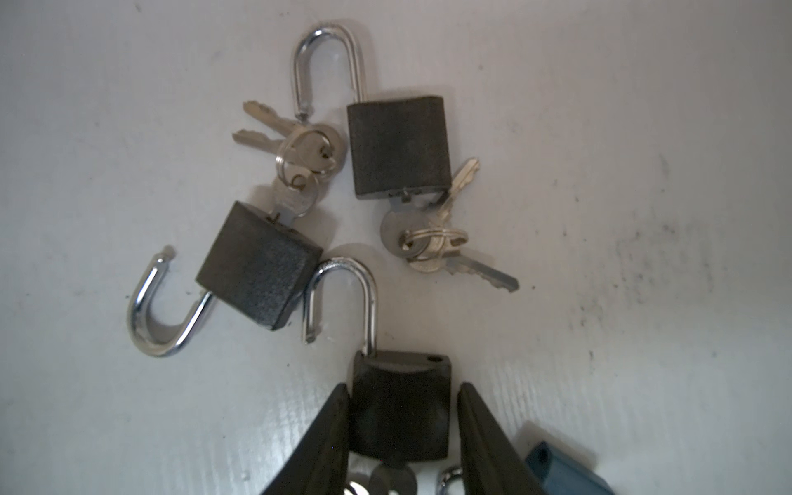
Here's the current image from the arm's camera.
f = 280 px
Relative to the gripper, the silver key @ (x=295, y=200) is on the left.
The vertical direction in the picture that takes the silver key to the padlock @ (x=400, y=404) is down.
